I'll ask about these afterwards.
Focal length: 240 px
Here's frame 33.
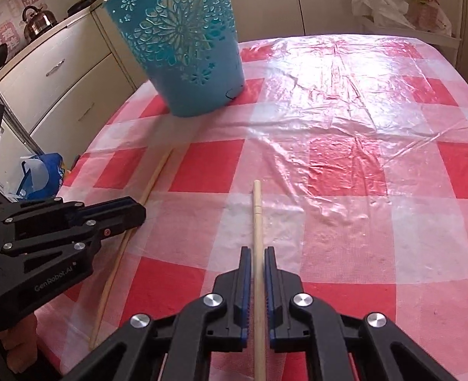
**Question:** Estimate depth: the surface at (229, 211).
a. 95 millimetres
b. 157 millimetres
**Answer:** b

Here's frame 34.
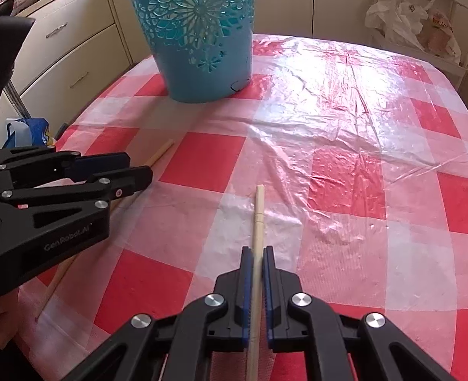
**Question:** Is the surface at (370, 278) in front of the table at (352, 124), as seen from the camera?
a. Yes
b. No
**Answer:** a

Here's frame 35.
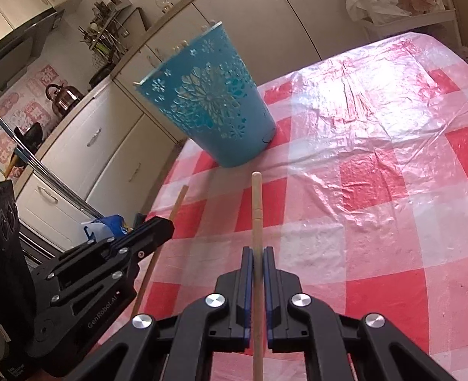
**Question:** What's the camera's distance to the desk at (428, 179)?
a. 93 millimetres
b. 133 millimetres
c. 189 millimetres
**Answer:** b

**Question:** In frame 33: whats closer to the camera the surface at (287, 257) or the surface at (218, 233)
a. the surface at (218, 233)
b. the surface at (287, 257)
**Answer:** b

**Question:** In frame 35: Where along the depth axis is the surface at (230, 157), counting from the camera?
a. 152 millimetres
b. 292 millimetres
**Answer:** b

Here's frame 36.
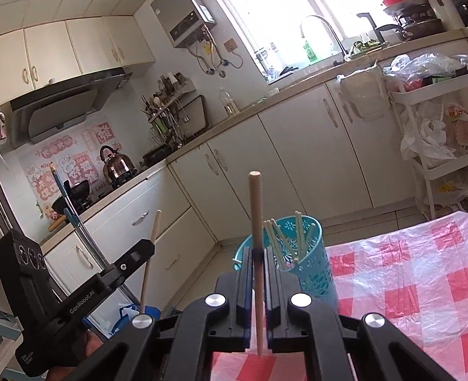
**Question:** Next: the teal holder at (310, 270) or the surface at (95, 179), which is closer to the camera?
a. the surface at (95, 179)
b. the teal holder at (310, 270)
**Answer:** b

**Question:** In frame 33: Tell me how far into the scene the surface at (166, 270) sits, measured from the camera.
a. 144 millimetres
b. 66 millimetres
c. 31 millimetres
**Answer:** a

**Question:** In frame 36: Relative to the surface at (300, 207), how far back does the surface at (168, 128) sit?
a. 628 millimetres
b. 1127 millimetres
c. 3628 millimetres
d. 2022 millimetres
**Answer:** a

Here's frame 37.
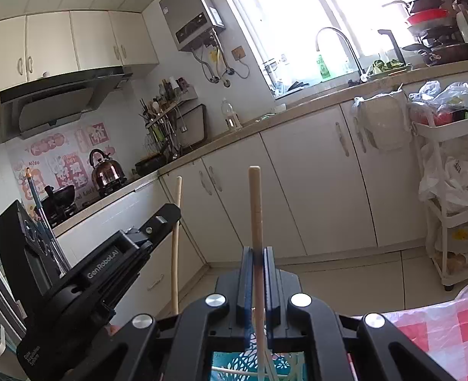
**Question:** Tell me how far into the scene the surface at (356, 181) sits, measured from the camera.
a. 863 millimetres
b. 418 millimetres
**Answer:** a

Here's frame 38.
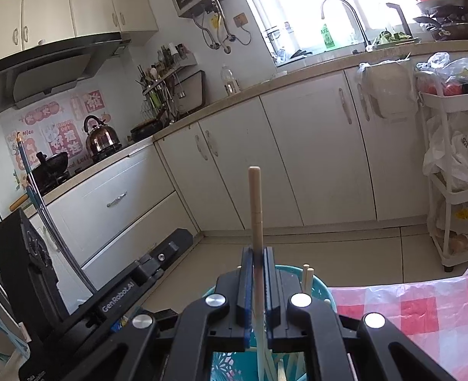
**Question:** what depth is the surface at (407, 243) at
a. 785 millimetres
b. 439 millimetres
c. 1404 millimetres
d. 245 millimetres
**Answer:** a

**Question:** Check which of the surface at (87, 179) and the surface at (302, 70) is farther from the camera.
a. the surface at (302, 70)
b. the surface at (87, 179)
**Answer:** b

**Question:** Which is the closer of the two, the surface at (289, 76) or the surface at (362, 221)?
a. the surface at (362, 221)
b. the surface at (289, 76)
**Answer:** b

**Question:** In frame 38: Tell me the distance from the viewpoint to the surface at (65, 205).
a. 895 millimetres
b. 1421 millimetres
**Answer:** a

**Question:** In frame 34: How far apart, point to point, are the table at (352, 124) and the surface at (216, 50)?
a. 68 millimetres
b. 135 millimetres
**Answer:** b

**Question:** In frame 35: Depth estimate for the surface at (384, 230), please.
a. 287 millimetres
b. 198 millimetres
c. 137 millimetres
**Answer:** c

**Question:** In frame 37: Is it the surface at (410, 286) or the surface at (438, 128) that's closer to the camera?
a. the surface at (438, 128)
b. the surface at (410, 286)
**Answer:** a

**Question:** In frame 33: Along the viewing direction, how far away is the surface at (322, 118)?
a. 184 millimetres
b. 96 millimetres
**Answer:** a

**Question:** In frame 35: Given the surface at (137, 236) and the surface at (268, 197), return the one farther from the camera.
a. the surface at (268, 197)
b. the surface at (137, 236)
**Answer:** a

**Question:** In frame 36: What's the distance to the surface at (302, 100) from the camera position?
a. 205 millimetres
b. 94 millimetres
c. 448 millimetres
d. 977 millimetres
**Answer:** d

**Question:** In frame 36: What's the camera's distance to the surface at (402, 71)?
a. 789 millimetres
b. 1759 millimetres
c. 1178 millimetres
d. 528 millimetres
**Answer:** d

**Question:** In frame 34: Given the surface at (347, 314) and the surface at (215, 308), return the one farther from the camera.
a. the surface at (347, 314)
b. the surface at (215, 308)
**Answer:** a

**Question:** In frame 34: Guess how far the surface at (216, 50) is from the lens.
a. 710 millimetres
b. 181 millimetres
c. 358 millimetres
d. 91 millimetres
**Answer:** b

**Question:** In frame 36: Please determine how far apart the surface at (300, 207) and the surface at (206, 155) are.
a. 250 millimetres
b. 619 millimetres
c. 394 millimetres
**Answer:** b

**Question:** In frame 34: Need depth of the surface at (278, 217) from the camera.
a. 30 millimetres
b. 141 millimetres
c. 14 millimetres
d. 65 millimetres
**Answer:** b

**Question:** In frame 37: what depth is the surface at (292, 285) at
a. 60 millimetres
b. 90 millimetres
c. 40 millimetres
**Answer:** b

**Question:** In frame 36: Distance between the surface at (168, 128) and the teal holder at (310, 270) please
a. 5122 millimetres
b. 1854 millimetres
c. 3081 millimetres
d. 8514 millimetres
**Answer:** b

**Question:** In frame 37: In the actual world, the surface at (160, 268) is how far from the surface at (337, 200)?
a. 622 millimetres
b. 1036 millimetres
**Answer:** b

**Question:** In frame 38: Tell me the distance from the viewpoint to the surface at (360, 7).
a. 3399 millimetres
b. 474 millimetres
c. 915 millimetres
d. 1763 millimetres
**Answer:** c

